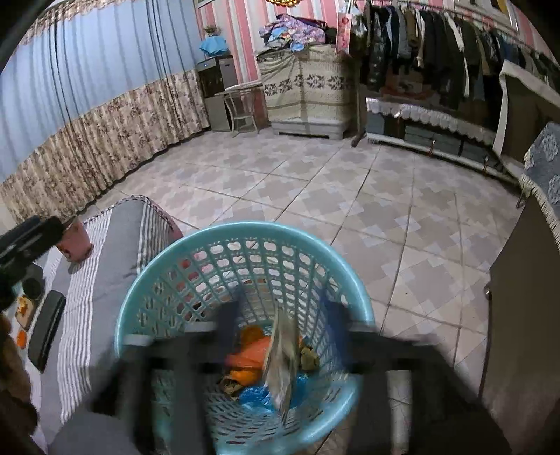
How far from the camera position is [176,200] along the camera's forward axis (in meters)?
1.353

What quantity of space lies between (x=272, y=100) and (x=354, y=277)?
2054 mm

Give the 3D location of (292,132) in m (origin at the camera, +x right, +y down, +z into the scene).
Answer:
(0.112, -0.933, 1.931)

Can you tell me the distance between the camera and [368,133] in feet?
5.373

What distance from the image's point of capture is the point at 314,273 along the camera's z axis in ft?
0.762

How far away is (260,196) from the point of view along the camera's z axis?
1.222 meters

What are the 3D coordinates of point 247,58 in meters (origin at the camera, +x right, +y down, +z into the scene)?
(-0.403, -2.079, 1.990)

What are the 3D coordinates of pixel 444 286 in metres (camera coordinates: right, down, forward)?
(0.624, 0.218, 0.628)

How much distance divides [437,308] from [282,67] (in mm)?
1999

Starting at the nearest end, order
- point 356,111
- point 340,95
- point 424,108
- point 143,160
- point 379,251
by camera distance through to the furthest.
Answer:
point 379,251 < point 424,108 < point 340,95 < point 356,111 < point 143,160

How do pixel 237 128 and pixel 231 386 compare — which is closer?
pixel 231 386

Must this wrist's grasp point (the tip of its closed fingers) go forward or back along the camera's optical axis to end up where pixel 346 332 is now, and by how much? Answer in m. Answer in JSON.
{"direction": "back", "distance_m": 0.051}

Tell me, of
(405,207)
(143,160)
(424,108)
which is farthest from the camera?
(143,160)

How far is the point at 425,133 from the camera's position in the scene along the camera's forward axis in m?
1.313

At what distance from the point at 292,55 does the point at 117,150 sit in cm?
209.2

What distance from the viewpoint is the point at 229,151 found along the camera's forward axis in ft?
6.243

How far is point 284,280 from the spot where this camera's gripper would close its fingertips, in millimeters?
158

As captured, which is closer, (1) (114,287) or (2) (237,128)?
(1) (114,287)

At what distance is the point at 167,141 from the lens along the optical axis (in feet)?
7.659

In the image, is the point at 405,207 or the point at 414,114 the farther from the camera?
the point at 414,114

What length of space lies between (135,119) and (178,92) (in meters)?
0.665

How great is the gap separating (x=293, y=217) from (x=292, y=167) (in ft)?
1.818

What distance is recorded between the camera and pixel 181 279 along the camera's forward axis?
0.824 feet

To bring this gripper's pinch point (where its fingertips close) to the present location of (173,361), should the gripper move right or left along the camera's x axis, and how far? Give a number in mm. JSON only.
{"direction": "left", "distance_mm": 37}

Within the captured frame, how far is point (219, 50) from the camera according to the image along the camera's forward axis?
1890 millimetres

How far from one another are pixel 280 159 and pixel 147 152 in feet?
5.894

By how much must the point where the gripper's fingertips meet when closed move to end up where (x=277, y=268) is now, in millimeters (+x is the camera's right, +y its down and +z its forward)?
(-6, 13, 145)
